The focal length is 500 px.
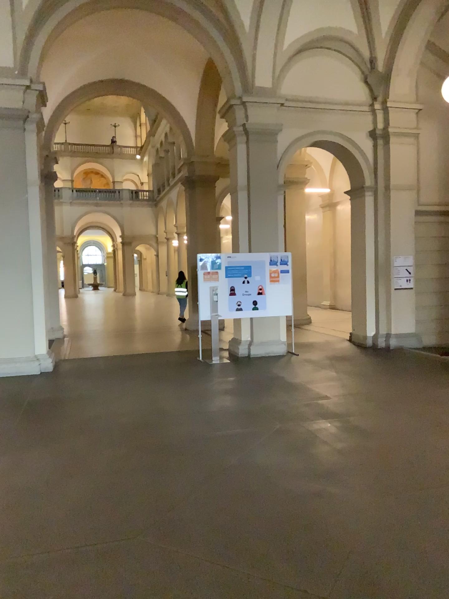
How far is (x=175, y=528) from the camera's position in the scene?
3.03m

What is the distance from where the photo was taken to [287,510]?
3.24m

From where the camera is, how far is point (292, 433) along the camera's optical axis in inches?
187

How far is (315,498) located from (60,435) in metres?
2.61

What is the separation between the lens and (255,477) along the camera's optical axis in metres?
3.77

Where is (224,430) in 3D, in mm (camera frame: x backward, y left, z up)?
(-4879, -10, -1350)

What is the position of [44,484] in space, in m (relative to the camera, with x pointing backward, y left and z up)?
(-3.71, 1.34, -1.43)

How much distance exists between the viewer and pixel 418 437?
4496 mm

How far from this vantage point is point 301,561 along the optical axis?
266cm

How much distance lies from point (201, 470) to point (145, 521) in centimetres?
87

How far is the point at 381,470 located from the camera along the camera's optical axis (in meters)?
3.82

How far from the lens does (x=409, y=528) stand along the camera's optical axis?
2.97 metres

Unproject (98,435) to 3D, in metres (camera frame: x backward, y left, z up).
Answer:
(-4.80, 1.21, -1.37)

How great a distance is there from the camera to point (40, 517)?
322 centimetres
